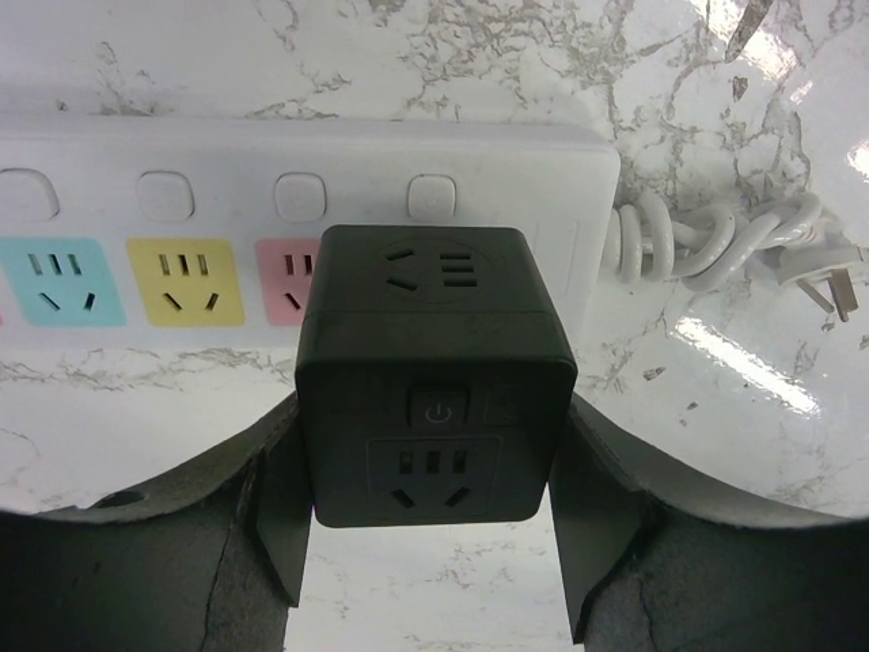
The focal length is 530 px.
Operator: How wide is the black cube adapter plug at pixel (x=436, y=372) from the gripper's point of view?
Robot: Width-wise, the black cube adapter plug at pixel (x=436, y=372) comes in at 5.7 centimeters.
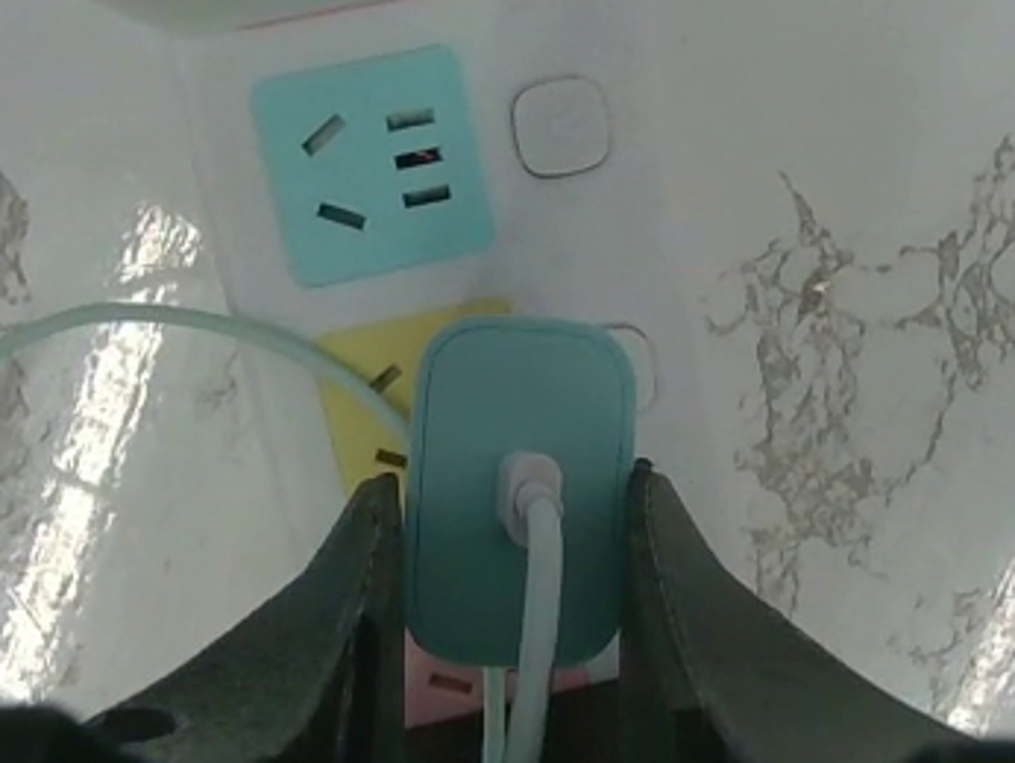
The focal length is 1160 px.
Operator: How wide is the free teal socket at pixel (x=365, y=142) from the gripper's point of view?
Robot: Width-wise, the free teal socket at pixel (x=365, y=142) comes in at 3.4 centimeters.
